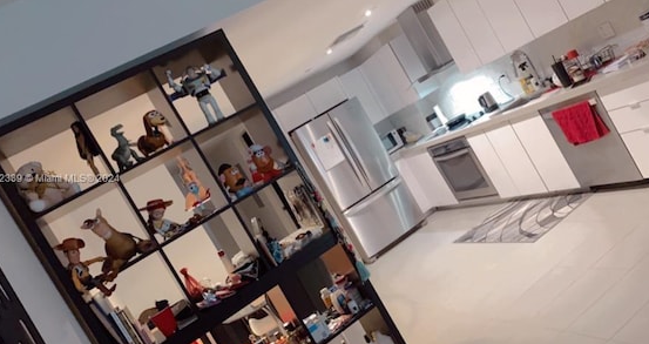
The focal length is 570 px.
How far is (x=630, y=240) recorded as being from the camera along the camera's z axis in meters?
3.65

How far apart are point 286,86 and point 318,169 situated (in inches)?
40.0

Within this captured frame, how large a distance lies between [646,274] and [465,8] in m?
2.86

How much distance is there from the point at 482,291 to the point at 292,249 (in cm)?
188

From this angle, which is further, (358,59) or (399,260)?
(358,59)

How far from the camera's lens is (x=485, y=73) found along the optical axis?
5857 mm

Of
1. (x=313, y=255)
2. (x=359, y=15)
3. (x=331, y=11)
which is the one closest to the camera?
(x=313, y=255)

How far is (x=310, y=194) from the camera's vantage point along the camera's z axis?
3.03 meters

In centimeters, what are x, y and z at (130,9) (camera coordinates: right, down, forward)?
(-89, -75, 267)

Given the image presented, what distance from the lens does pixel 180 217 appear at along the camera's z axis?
3.22 metres

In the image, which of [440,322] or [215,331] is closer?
[215,331]

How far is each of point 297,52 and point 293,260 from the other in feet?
7.39

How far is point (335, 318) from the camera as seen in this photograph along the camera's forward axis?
3.08m

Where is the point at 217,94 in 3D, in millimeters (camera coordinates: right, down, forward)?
(-696, -505, 3748)

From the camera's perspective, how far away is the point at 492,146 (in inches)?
216

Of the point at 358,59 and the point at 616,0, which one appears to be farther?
the point at 358,59

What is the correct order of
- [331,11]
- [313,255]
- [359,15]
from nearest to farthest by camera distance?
[313,255]
[331,11]
[359,15]

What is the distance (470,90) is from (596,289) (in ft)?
10.7

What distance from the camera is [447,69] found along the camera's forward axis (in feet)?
20.8

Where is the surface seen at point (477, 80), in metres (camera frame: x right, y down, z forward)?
(1.62, -0.97, 6.01)

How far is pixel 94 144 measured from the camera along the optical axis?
266 cm

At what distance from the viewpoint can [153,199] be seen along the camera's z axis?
3.14 m

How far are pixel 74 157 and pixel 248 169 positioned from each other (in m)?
0.94
